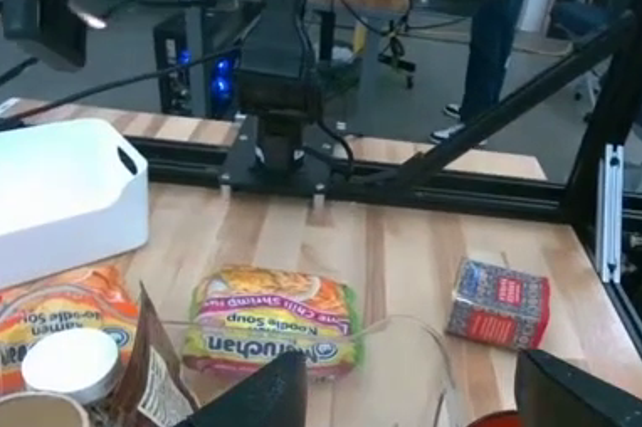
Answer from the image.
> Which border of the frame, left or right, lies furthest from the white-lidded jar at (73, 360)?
Right
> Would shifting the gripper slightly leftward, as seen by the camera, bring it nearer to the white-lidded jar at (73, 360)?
Yes
